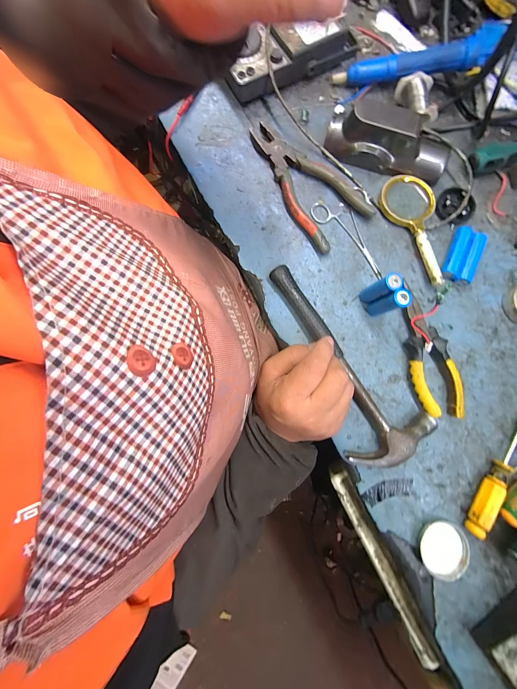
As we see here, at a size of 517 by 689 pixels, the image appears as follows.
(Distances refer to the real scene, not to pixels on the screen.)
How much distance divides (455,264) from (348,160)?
194 mm

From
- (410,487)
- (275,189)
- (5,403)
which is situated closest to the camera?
(5,403)

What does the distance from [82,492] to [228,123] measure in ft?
1.425

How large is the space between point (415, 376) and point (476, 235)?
0.192m

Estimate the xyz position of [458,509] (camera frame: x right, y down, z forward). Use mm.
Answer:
(221, 174, 316)

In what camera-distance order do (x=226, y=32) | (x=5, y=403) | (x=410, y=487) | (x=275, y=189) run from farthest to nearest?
(x=275, y=189) → (x=410, y=487) → (x=226, y=32) → (x=5, y=403)

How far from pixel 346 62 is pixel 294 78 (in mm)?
86

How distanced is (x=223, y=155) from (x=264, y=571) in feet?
4.265

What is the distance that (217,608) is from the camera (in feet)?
3.708

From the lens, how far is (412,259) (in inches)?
13.31

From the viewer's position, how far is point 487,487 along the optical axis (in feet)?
0.999

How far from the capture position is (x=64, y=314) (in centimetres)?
13.1

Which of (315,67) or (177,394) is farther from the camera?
(315,67)

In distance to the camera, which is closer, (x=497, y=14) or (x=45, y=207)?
(x=45, y=207)

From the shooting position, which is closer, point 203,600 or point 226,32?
point 226,32

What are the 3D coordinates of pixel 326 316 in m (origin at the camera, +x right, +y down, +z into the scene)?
(0.085, -0.039, 0.340)

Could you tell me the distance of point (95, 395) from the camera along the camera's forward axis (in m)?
0.138

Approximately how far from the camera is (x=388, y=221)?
34.2 centimetres

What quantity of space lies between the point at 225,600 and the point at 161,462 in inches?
49.84

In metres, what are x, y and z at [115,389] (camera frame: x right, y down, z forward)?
(-0.067, 0.019, 0.145)

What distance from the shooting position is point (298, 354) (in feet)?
0.969

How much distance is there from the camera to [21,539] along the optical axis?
13.1 centimetres

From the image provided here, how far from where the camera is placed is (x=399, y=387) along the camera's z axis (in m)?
0.328
